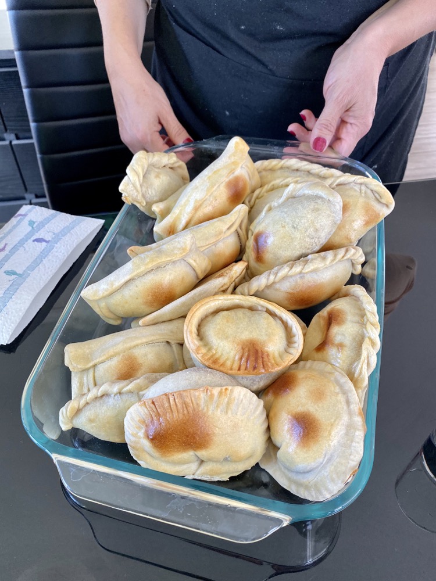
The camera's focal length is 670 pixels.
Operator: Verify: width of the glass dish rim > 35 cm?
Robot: No
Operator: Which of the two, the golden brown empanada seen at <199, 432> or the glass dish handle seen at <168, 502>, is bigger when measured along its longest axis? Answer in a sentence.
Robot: The glass dish handle is bigger in reality.
